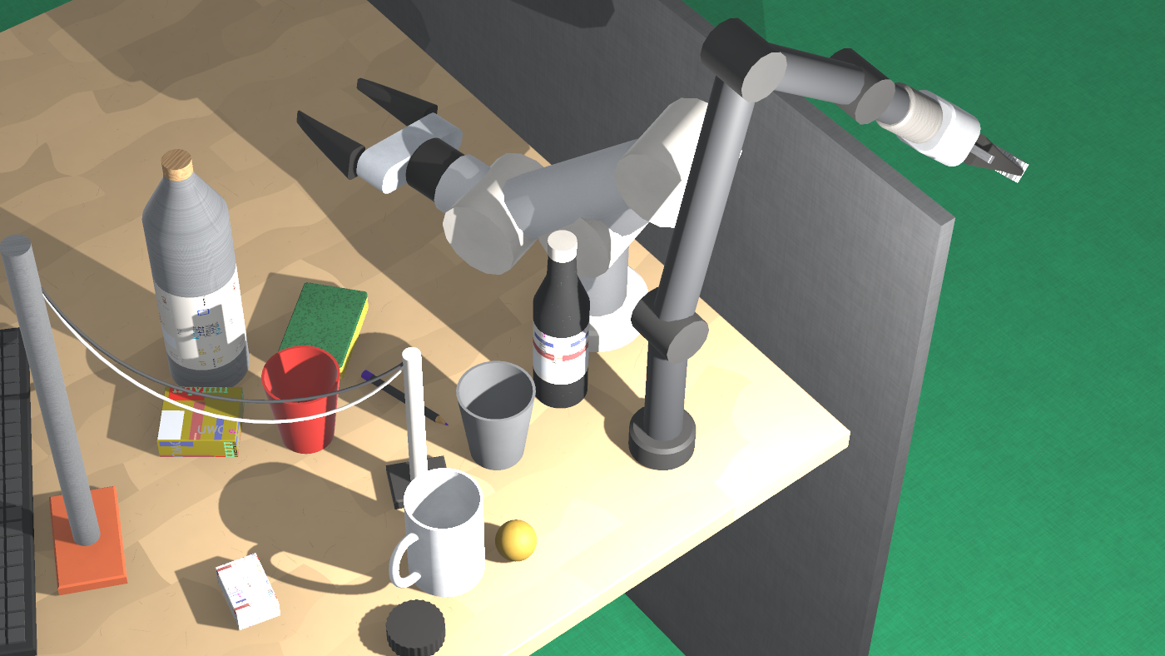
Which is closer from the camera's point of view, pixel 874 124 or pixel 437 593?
pixel 437 593

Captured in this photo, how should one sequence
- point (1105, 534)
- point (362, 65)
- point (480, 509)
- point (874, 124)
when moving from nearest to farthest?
point (480, 509) → point (362, 65) → point (1105, 534) → point (874, 124)

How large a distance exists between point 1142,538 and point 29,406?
1.767 metres

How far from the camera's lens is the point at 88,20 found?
285.2cm

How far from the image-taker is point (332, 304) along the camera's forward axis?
2.496 m

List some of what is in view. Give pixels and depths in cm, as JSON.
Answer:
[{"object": "pencil", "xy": [401, 397], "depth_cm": 242.9}, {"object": "sponge", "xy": [327, 320], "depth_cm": 247.9}]

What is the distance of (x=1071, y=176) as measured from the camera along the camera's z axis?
154.50 inches

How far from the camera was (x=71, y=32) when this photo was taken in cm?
283.5

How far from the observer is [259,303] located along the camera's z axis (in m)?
2.530

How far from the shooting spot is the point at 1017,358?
3.637 m

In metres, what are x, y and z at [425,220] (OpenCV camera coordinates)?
(-0.184, -0.126, 2.623)

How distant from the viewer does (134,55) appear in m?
2.808

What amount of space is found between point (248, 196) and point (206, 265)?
0.359 m

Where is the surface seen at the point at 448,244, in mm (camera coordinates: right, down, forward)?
(-156, -97, 2597)

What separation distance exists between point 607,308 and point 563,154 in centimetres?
40.1

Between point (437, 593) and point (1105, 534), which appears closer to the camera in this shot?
point (437, 593)

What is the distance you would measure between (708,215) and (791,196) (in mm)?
321

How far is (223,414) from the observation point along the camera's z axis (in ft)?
7.820
